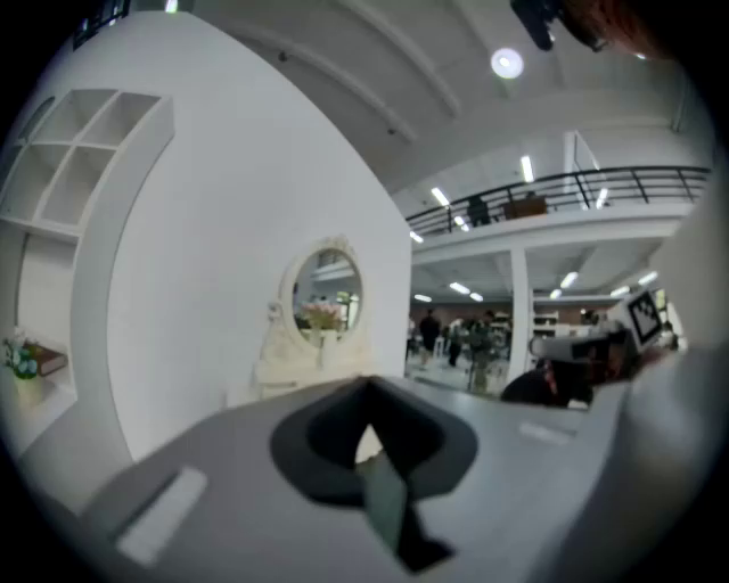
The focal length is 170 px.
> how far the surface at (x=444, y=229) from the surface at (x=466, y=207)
0.71 m.
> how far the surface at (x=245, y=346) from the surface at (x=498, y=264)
4.32 m.
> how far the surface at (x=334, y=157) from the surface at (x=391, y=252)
0.83 m.
